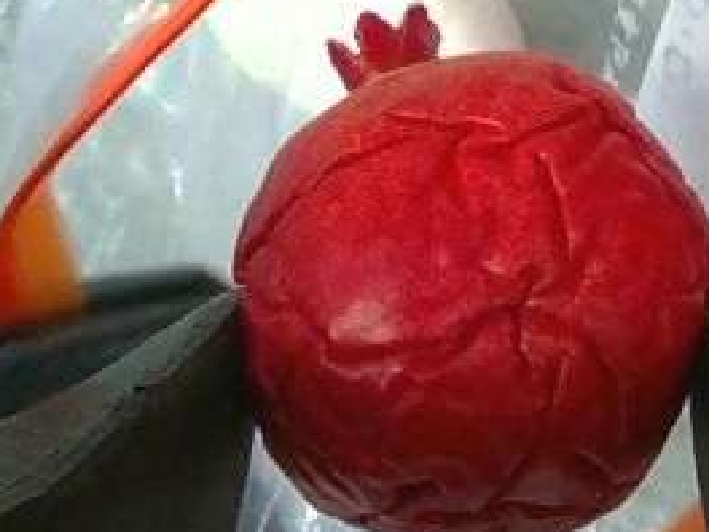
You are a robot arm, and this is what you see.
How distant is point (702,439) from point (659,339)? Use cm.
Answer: 2.3cm
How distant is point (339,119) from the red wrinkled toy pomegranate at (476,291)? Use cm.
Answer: 3.0cm
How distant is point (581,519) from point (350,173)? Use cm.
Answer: 5.0cm
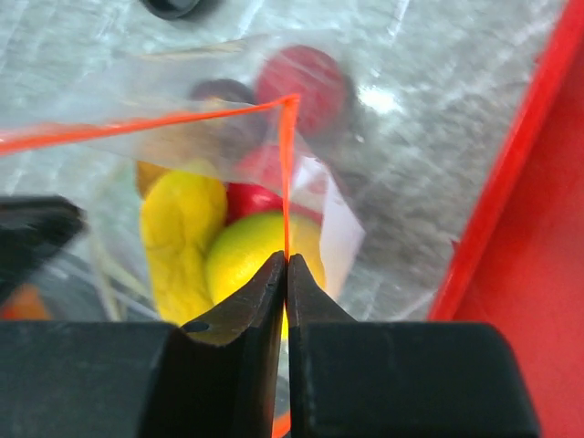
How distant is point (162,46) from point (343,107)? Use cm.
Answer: 19.4cm
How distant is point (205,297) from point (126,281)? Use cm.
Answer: 26.6cm
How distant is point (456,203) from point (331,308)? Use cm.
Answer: 24.6cm
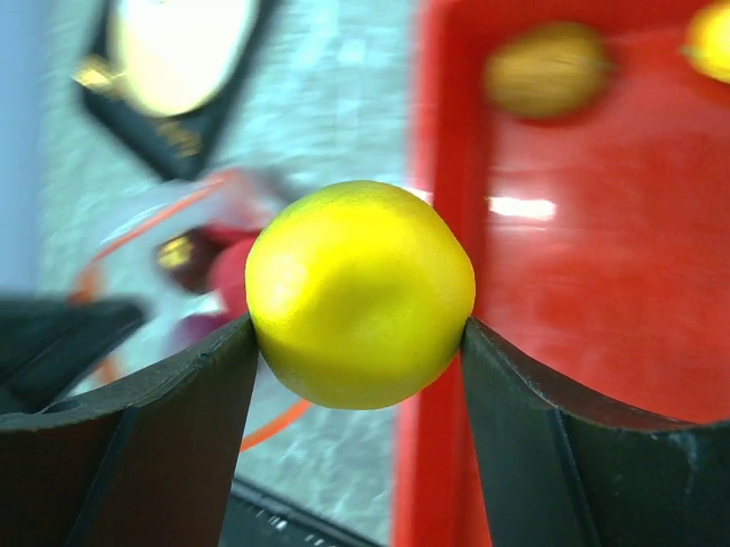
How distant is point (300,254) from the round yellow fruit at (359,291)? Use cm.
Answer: 1.8cm
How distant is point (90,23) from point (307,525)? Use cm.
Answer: 65.2cm
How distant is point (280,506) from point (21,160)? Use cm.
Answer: 59.6cm
